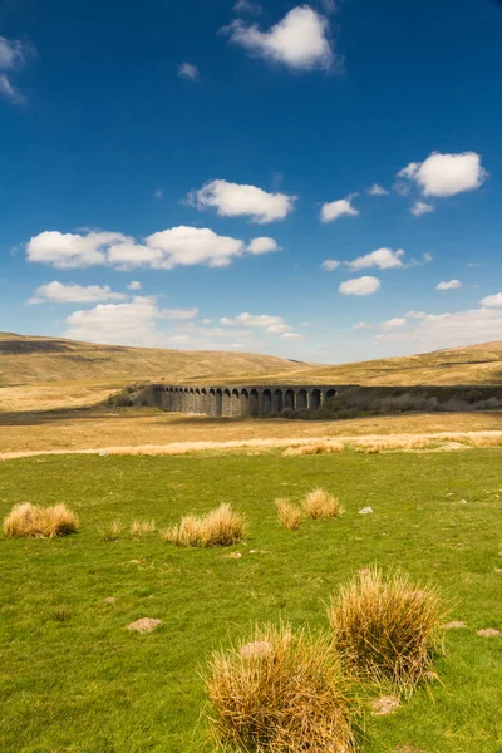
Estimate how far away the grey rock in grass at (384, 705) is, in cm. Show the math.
Endpoints: (371, 705), (400, 705)
Physical size ≈ 31.8 cm
Size in the image = 400 − 371 = 29 px
Focal length ≈ 510 px
Distance = focal length × physical size / size in the image = 510 × 31.8 / 29 = 559.2 cm
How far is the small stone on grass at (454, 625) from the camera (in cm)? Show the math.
Endpoints: (443, 626), (466, 624)
Physical size ≈ 33.5 cm
Size in the image = √((466 − 443)² + (626 − 624)²) = 23 px
Distance = focal length × physical size / size in the image = 510 × 33.5 / 23 = 742.8 cm
